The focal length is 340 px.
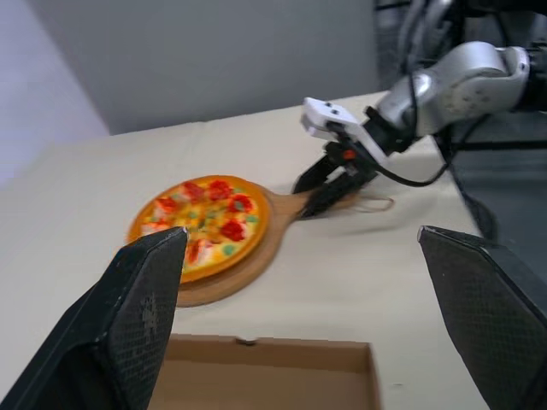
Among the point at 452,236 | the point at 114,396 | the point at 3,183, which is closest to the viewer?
the point at 114,396

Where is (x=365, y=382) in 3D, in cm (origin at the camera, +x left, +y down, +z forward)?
(-6.4, 12.6, 23.7)

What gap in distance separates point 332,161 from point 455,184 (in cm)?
14.6

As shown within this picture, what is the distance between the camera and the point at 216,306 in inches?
12.80

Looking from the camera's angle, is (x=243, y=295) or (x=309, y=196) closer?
(x=243, y=295)

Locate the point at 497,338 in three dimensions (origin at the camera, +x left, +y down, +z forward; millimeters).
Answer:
(-45, 27, 68)

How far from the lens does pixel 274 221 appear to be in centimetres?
39.2

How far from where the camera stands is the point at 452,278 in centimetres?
8.5

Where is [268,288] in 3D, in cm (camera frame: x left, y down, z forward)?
(0.6, 8.1, 33.0)

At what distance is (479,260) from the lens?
0.072m

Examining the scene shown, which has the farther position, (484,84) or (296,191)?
(296,191)

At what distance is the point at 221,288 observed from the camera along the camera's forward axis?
0.332m

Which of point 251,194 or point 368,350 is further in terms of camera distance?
point 251,194

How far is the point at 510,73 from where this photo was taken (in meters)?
0.297

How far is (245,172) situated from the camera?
1.642 ft

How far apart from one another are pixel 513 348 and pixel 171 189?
1.381ft

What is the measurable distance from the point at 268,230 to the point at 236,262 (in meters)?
0.059

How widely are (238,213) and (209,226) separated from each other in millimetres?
35

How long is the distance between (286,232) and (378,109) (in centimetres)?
16.4

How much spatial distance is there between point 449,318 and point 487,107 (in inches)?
11.88

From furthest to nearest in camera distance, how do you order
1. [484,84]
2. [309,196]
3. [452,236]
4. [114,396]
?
[309,196] → [484,84] → [452,236] → [114,396]

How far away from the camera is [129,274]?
0.067m

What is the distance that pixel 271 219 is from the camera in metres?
0.392
